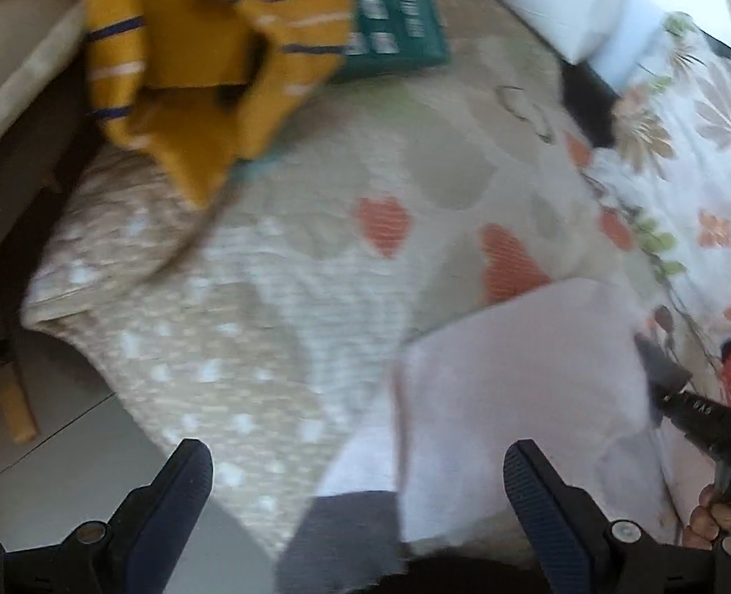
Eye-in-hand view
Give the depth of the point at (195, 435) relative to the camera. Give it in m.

0.213 meters.

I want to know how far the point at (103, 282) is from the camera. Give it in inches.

6.4 inches.

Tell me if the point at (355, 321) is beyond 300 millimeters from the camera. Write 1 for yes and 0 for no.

0

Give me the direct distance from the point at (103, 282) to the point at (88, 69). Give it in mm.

98 millimeters.

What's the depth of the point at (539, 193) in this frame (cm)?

41.6 centimeters.

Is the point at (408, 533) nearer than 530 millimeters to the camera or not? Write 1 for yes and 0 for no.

1

